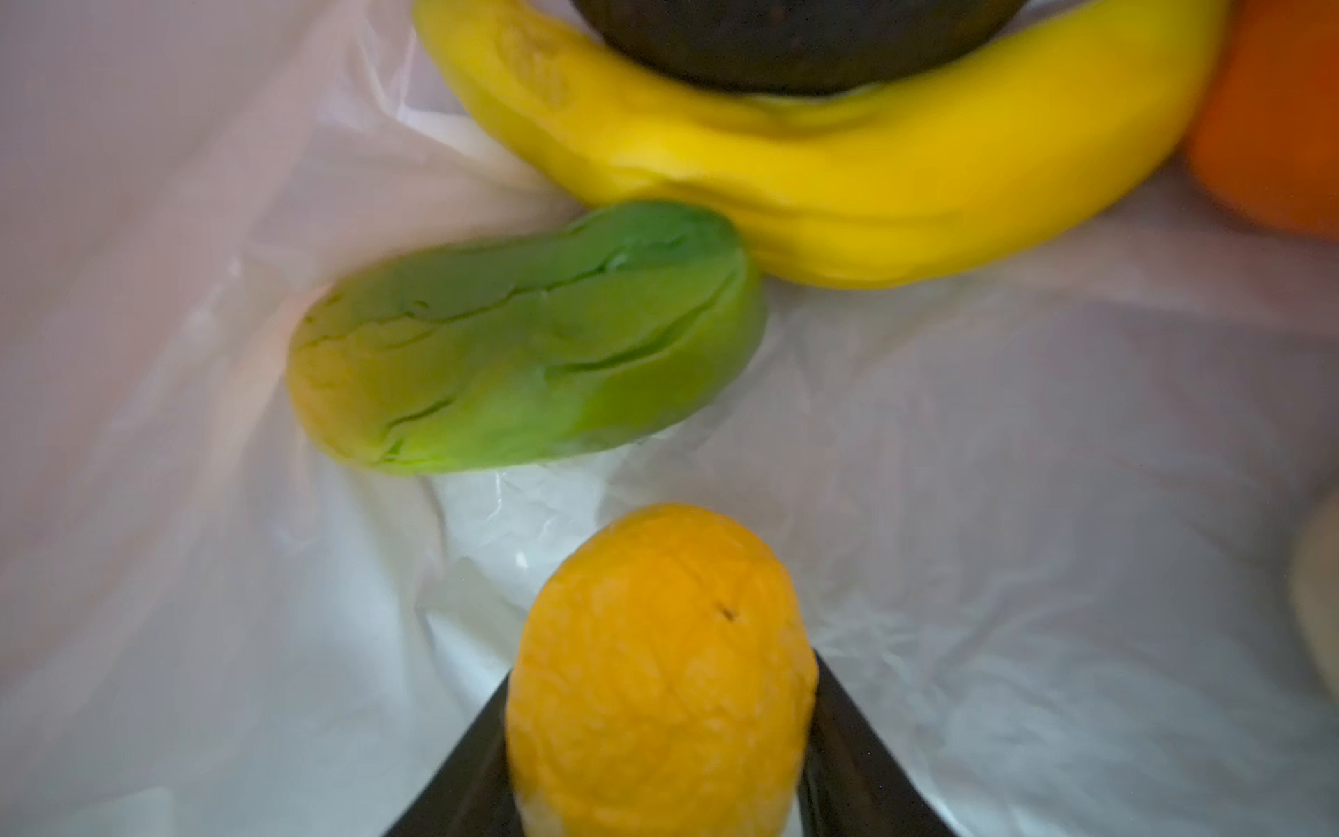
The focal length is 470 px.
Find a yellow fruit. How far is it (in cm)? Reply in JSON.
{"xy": [667, 667], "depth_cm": 6.6}
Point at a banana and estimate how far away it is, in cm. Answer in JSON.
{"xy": [899, 181], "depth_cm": 7.7}
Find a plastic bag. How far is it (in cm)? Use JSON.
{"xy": [1025, 455], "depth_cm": 9.1}
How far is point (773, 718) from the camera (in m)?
0.069
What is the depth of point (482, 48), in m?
0.096
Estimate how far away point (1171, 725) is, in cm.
8.4
